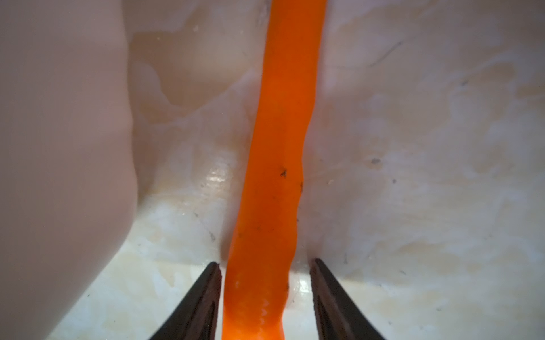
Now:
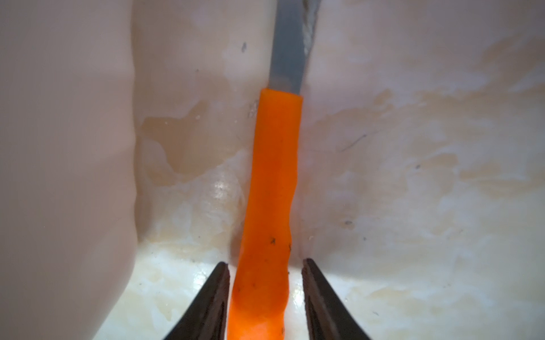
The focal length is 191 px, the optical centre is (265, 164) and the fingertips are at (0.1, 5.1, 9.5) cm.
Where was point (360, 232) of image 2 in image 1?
[389, 173]
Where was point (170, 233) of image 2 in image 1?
[169, 182]
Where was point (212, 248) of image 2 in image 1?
[217, 199]
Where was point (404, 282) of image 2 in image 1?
[438, 234]
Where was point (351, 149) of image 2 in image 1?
[383, 62]
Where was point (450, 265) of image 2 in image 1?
[494, 212]
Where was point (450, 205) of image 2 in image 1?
[501, 134]
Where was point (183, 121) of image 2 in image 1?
[178, 35]
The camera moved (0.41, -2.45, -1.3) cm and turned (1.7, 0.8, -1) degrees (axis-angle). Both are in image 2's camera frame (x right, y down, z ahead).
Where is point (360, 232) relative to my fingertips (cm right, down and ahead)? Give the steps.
In image 1: (389, 173)
Lens distortion: small
Without the rotation = (389, 173) rotated by (-1.7, -0.8, 1) degrees = (385, 181)
Shift in y = 181 - 232 = -51 px
Pixels from centre = 181 - 164 = 17 px
Depth = (focal length * move down - pixels from centre * move ahead) / shift = (191 * (-2.45) - 17 * (-1.3)) / (-51) = (-467.95 - (-22.1)) / (-51) = -445.85 / (-51) = 8.7 cm
Right of the camera ≈ 4.3 cm
Down from the camera ≈ 2.9 cm
Offset = (right, down, depth) - fingertips = (4.3, 2.9, 8.7) - (0.1, 5.1, 9.5) = (4.2, -2.2, -0.8) cm
Between the fingers? no
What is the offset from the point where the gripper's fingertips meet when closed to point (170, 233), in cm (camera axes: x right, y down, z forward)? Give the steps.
In image 1: (169, 182)
Lens distortion: small
Without the rotation = (169, 182) rotated by (-1.7, -0.8, 1) degrees = (165, 186)
Shift in y = 186 - 233 = -47 px
Pixels from centre = 186 - 164 = 22 px
Depth = (focal length * move down - pixels from centre * move ahead) / shift = (191 * (-2.45) - 22 * (-1.3)) / (-47) = (-467.95 - (-28.6)) / (-47) = -439.35 / (-47) = 9.3 cm
Right of the camera ≈ -4.7 cm
Down from the camera ≈ 3.2 cm
Offset = (right, down, depth) - fingertips = (-4.7, 3.2, 9.3) - (0.1, 5.1, 9.5) = (-4.8, -1.9, -0.2) cm
Between the fingers? maybe
